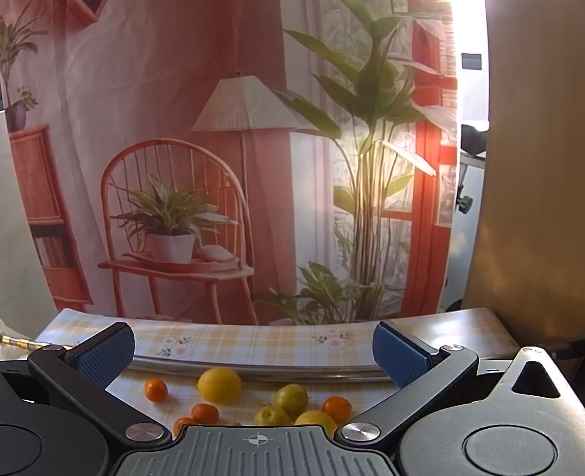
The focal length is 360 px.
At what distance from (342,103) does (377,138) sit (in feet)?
0.348

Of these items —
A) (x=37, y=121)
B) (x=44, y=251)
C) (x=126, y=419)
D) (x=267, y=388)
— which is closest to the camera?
(x=126, y=419)

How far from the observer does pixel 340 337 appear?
63.4 centimetres

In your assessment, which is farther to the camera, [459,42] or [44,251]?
[44,251]

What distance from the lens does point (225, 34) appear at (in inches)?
27.85

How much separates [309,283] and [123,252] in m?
0.527

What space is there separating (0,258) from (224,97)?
1.103m

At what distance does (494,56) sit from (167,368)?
0.777 metres

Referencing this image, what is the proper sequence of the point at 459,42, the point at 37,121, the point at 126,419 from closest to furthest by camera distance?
1. the point at 126,419
2. the point at 459,42
3. the point at 37,121

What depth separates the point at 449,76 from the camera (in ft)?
2.287

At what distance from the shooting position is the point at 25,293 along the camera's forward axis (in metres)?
1.195

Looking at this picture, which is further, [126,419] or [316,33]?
[316,33]

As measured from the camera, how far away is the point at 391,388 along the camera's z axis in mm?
508

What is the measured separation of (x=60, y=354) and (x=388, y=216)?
816 mm

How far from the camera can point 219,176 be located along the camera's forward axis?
0.850 meters

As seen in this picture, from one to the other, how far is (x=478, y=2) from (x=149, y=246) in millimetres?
1018

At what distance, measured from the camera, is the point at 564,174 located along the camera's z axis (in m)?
0.496

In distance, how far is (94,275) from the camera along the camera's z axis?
100.6 centimetres

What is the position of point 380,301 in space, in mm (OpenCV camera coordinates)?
(228, 163, 924)

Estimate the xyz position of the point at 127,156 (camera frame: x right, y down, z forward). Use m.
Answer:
(-0.411, -0.207, 0.846)

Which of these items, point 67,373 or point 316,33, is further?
point 316,33

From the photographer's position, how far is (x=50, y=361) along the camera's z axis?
7.3 centimetres

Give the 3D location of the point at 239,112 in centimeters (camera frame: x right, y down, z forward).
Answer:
(-11.5, -27.8, 78.1)
